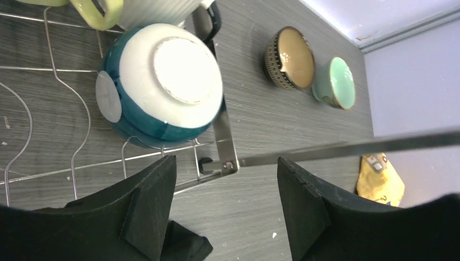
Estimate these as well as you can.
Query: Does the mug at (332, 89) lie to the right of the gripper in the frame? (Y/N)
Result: Y
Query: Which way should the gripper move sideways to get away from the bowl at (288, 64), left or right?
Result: left
